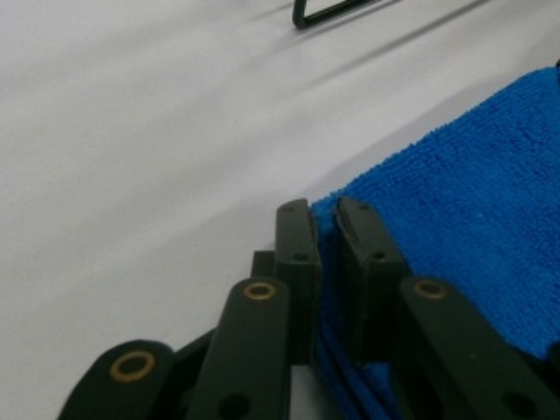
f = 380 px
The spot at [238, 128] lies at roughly 0.130 metres from the camera.
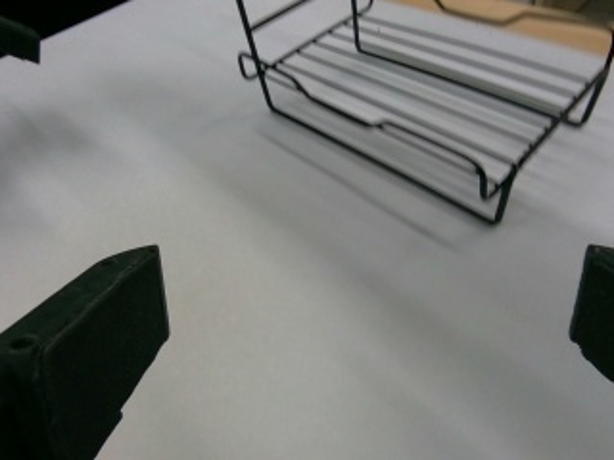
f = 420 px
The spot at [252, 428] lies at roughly 0.181 metres from the camera.
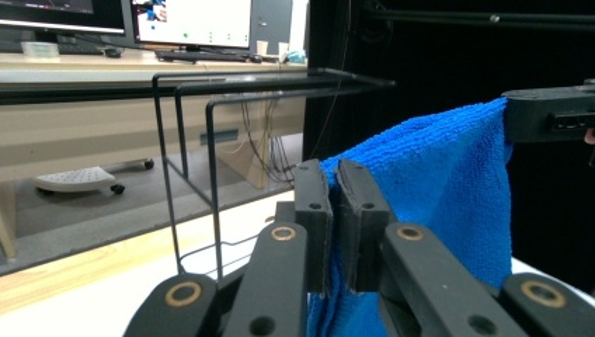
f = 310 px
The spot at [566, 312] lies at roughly 0.051 metres from the camera.
